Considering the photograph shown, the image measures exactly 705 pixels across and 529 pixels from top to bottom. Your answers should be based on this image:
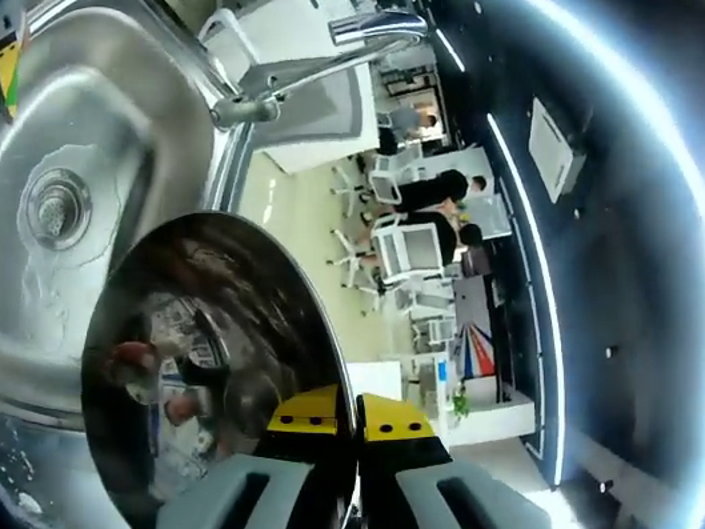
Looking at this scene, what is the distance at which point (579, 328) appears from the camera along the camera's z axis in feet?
8.261

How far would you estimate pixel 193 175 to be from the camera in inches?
13.39

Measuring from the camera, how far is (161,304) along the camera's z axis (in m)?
0.156

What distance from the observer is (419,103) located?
4648mm

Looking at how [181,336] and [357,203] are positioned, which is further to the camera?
[357,203]

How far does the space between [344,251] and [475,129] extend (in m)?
3.490

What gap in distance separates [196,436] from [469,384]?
17.781ft

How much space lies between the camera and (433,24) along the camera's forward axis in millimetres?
4037

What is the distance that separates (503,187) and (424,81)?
2574mm

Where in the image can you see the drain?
(56, 208)

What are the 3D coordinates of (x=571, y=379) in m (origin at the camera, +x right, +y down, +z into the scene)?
(2.863, 1.552, 2.676)

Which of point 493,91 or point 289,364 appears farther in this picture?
point 493,91

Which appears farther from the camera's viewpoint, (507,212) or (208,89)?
(507,212)

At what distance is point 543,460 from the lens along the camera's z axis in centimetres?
310.5

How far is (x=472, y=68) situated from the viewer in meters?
3.608

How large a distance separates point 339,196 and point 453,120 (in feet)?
9.950

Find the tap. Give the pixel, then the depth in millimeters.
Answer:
(377, 27), 171 millimeters

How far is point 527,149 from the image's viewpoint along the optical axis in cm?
299.2

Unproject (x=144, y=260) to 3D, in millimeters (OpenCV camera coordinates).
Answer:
(-130, -1, 143)
